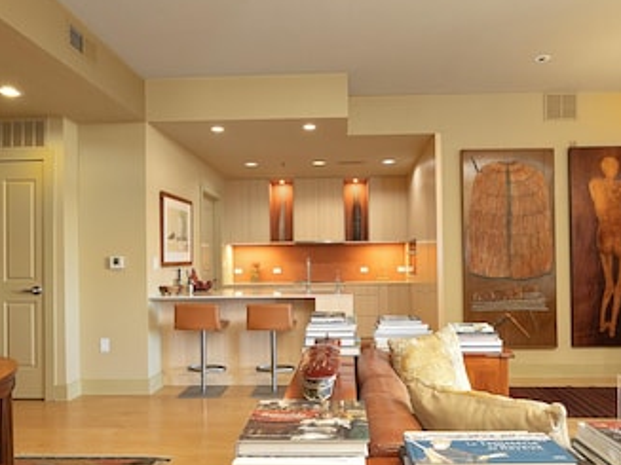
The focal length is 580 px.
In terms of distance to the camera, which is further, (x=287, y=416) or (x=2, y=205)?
(x=2, y=205)

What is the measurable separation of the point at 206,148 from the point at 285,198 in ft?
8.38

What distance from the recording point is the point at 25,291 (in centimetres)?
543

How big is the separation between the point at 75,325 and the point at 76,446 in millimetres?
1810

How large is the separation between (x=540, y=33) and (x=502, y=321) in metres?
2.94

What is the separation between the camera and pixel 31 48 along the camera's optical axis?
3710 millimetres

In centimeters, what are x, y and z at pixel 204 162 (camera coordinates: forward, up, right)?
(780, 93, -142)

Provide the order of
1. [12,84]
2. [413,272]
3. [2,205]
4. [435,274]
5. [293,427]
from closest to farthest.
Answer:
1. [293,427]
2. [12,84]
3. [2,205]
4. [435,274]
5. [413,272]

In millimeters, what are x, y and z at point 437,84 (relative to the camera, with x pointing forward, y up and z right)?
(5978, 1486, 1282)

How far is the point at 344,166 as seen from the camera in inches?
323

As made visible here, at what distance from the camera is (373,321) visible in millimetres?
8344

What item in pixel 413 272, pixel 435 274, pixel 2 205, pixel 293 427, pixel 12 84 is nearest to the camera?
pixel 293 427

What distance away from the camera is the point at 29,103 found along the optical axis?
4.98 meters

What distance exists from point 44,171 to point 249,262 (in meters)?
4.51

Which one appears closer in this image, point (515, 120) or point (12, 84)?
point (12, 84)

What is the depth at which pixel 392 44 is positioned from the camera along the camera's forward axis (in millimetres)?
4826

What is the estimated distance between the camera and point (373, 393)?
2082 mm

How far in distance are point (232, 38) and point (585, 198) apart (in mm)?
4025

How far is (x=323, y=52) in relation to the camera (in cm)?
497

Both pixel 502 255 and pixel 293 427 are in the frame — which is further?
pixel 502 255

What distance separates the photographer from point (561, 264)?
620 centimetres

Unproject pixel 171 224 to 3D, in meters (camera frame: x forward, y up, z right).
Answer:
(6.35, 0.07, -1.52)

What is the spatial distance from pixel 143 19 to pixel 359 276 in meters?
6.05
